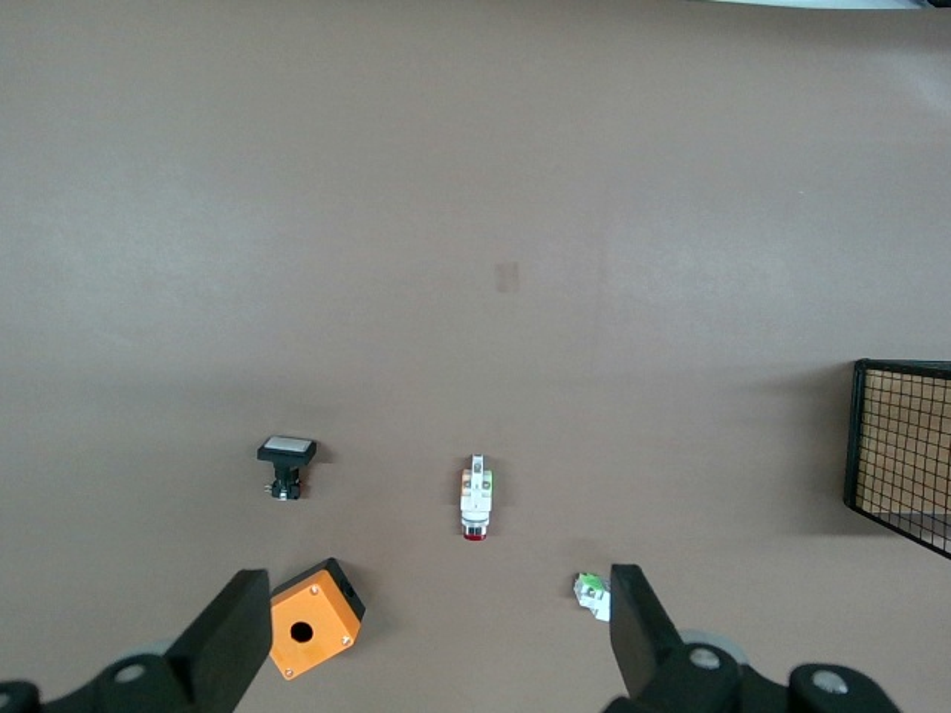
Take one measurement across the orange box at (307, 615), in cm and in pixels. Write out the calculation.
True span ≈ 8.3 cm
Edges: (288, 581), (331, 656)
Apparent span = √((331 - 288)² + (656 - 581)²) = 86 px
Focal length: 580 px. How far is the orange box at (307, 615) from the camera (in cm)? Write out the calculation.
Distance from the camera = focal length × true span / apparent span = 580 × 8.3 / 86 = 56.0 cm
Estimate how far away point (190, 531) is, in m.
0.60
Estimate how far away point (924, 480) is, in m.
0.56
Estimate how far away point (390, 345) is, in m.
0.59
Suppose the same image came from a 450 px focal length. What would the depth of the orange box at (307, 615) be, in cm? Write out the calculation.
Distance from the camera = focal length × true span / apparent span = 450 × 8.3 / 86 = 43.4 cm
